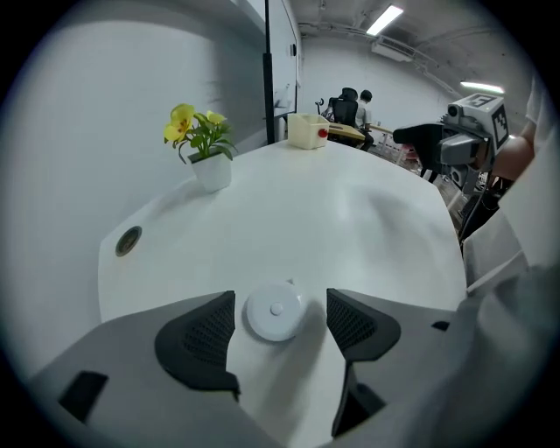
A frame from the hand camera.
distance from camera to pixel x=244, y=338? Roughly 9 cm
What's the z-distance of the small round white tape measure seen at x=275, y=312 from the camera? Roughly 9 cm
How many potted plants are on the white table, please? Just one
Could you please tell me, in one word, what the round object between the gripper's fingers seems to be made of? Plastic
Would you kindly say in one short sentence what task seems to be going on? A gripper seems to be picking up or putting down a small round white object on a table.
Are the camera and pixel x=237, y=306 more than 20 cm apart? No
Where along the depth axis is pixel x=401, y=214, counting from the camera? Roughly 20 cm
